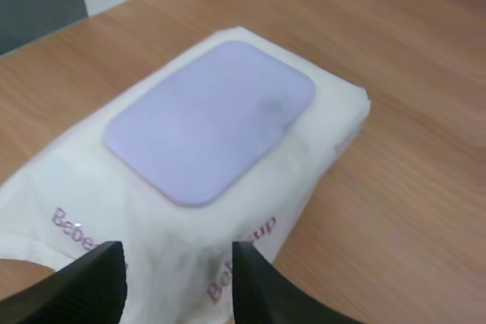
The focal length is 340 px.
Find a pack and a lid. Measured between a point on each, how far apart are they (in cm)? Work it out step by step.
Pack: pixel (183, 185), depth ≈ 14.6 cm
Lid: pixel (210, 119), depth ≈ 16.5 cm
Offset across the image ≈ 3.3 cm
Depth offset = 16.5 − 14.6 = 1.9 cm
Straight-line distance = √(offset across the image² + depth offset²) = √(3.3² + 1.9²) = 3.8 cm
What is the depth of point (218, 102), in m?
0.171
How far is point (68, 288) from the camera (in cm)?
8.0
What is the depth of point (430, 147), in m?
0.276
